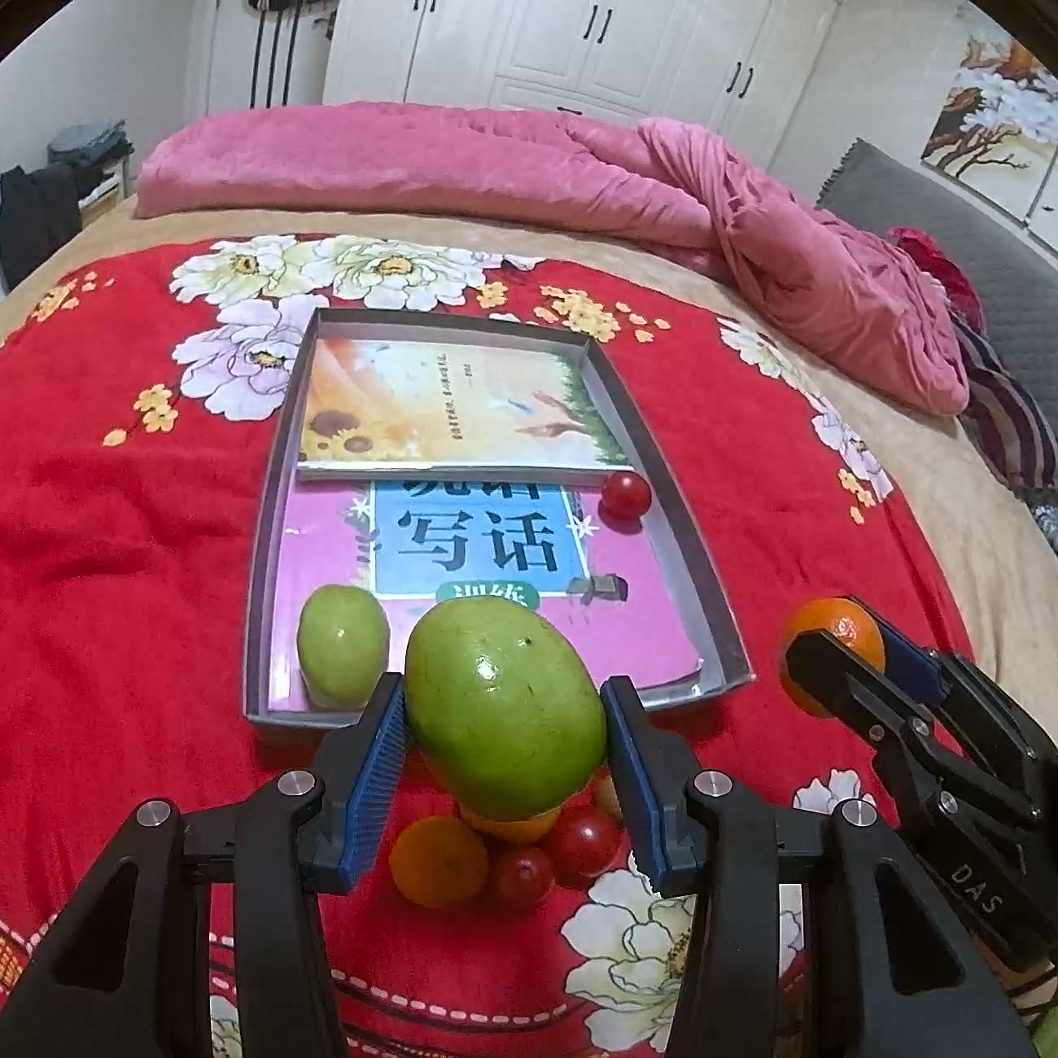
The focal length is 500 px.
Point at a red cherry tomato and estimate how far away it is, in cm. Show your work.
Location: (625, 495)
Edge pixels: (624, 523), (628, 472)
Span in the image = √((628 - 624)² + (523 - 472)²) = 51 px
Actual span ≈ 3.0 cm
Depth = focal length · actual span / span in the image = 500 · 3.0 / 51 = 29.4 cm
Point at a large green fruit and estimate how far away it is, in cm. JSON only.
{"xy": [505, 705], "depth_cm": 9.4}
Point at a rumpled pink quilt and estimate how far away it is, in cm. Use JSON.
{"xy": [603, 180], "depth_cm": 60.1}
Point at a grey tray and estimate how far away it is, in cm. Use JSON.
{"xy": [692, 554], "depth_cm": 27.1}
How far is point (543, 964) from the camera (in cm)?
15.8
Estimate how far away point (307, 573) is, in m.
0.229
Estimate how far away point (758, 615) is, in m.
0.284
